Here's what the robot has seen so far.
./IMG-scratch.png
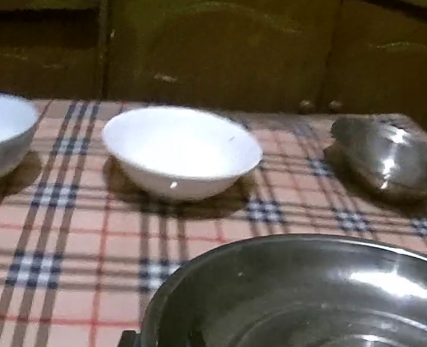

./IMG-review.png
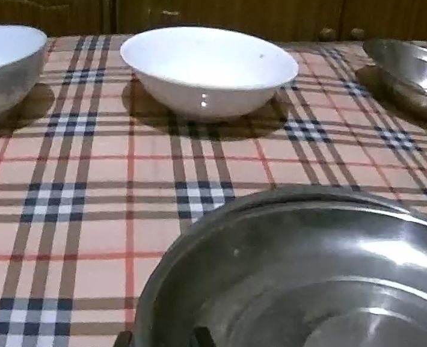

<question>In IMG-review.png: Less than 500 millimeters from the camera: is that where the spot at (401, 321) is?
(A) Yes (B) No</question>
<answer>A</answer>
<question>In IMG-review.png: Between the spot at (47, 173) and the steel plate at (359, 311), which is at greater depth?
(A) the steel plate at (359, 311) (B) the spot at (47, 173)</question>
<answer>B</answer>
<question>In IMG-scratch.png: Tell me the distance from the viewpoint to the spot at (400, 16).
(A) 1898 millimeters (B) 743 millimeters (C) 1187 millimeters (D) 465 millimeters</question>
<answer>B</answer>
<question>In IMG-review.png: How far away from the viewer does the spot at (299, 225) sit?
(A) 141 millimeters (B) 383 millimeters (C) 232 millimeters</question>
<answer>C</answer>
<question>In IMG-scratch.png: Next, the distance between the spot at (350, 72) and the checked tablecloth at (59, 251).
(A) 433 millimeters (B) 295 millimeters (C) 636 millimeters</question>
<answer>C</answer>
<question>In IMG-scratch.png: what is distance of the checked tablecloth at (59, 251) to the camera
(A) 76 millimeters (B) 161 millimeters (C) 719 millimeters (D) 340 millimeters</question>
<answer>D</answer>
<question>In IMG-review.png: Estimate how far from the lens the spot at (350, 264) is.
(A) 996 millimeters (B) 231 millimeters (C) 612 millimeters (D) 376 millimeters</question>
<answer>B</answer>
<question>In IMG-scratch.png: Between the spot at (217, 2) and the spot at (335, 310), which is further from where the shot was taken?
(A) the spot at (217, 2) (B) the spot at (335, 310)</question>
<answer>A</answer>
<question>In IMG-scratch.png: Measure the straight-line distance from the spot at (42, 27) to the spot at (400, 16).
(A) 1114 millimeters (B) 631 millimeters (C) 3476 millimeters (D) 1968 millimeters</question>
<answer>B</answer>
